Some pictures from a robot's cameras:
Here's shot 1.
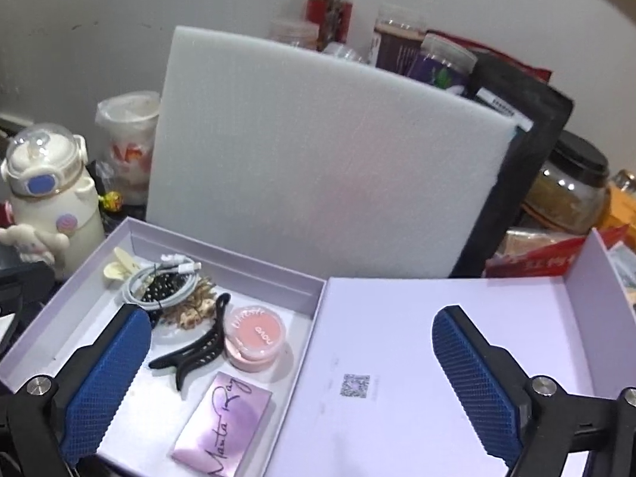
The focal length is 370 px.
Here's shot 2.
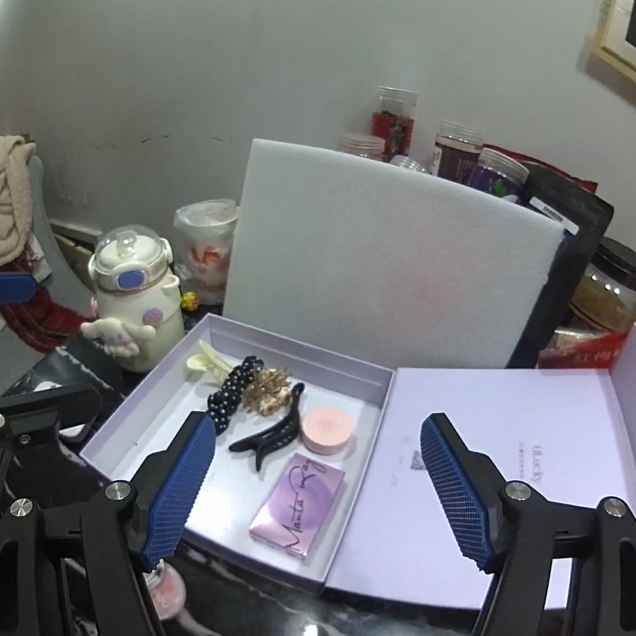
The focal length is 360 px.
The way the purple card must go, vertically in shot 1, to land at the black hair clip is up.
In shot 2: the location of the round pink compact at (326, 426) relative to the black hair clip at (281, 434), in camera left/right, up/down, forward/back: 4.2 cm to the right, 0.4 cm up and 1.2 cm forward
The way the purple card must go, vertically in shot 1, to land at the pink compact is up.
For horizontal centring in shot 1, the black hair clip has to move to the right.
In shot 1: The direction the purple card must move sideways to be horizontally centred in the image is right.
